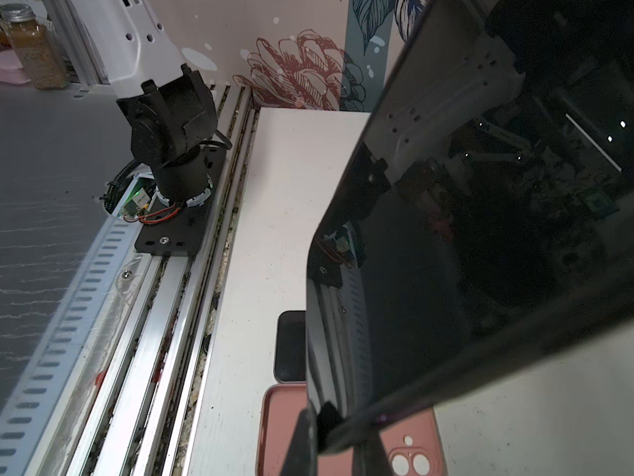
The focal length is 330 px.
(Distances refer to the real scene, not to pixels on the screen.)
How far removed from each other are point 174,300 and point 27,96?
523 millimetres

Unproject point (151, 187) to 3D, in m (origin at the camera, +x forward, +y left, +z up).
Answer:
(0.464, 0.226, 0.065)

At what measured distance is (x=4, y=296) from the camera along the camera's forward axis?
0.36 m

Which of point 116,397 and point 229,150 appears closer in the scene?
point 116,397

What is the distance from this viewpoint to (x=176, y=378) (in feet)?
1.03

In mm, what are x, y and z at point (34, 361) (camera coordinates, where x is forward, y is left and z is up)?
(316, 259, -107)

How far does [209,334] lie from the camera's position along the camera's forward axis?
1.127 feet

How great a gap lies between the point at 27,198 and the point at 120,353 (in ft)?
0.89

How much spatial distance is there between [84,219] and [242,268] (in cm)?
21.6

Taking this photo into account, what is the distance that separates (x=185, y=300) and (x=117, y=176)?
8.68 inches

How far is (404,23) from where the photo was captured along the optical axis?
0.59 meters

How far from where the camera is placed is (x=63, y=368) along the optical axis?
0.31 metres

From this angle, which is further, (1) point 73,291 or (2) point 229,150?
(2) point 229,150

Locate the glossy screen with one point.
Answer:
(500, 231)

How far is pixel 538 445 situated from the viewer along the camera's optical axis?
275 mm

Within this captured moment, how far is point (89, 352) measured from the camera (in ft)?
1.06

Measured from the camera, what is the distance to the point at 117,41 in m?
0.30

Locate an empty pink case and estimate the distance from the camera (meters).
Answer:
(410, 452), 0.269 meters

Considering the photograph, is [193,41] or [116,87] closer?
[116,87]
